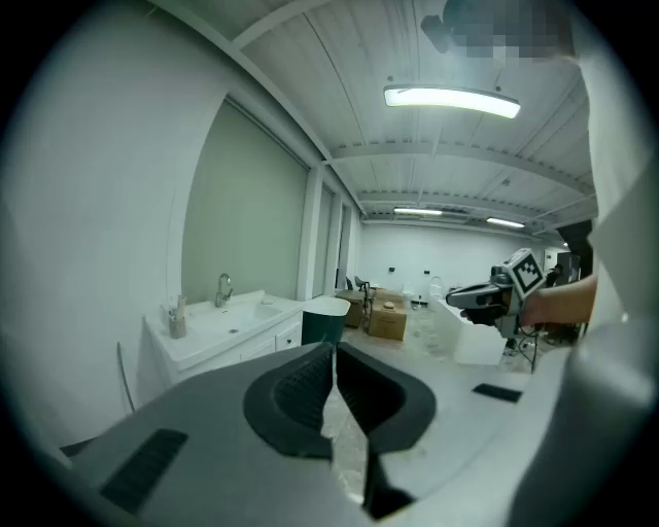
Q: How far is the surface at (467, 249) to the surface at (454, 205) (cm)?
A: 198.4 cm
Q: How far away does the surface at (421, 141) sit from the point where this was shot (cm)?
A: 166.5 cm
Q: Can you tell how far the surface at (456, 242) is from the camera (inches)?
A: 164.9 in
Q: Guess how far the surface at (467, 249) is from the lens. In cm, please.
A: 405.1 cm
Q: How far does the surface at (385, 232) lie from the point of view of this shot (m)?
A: 5.003 m
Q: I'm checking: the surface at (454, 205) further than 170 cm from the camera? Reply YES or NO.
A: YES
